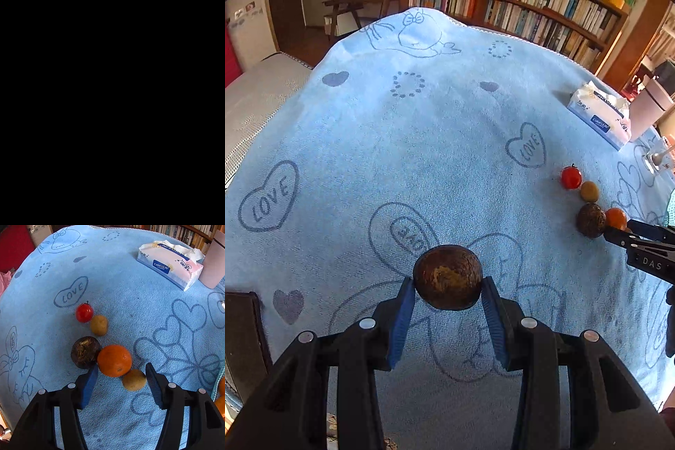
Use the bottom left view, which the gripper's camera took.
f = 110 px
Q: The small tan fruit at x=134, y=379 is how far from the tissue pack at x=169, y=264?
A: 7.6 inches
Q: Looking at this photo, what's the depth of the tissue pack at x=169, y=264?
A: 5.3 inches
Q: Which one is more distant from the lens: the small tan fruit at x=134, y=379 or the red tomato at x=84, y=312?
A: the red tomato
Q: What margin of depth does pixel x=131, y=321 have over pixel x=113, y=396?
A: 1.1 inches
